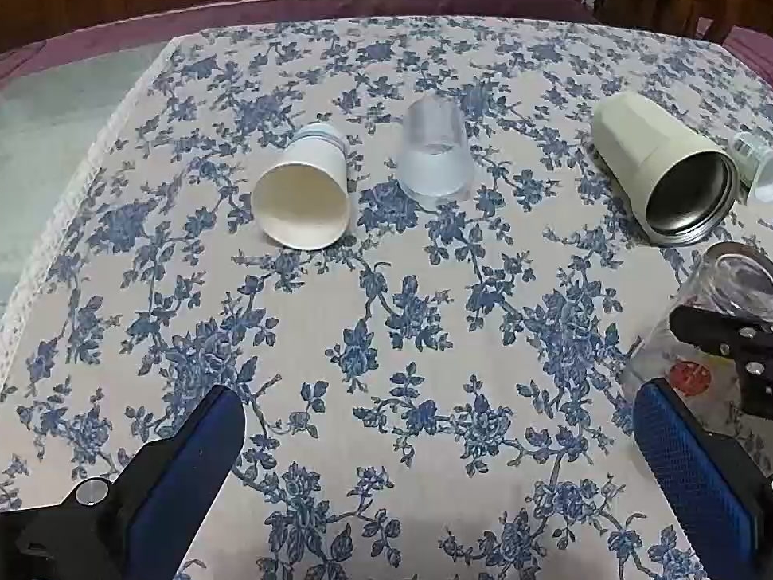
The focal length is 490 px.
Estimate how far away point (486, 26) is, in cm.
69.7
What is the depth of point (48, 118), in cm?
49.3
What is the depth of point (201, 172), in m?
0.405
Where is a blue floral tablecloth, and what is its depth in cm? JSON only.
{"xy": [442, 346], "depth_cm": 29.6}
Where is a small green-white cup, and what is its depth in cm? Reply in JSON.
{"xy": [768, 174], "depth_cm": 40.8}
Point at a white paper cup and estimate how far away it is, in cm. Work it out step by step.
Pixel: (302, 198)
Edges: (277, 162), (350, 224)
Size in the image = √((350 - 277)² + (224 - 162)²) = 96 px
Real size ≈ 6.6 cm
Depth = focal length × real size / size in the image = 490 × 6.6 / 96 = 33.7 cm
